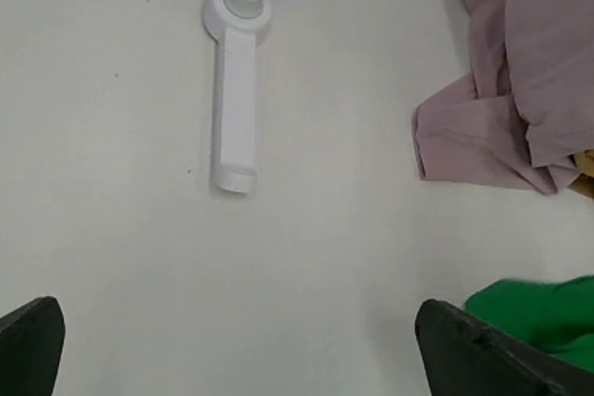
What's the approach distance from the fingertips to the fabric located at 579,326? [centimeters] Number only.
8.6

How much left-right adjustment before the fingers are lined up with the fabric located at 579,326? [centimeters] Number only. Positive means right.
+17.1

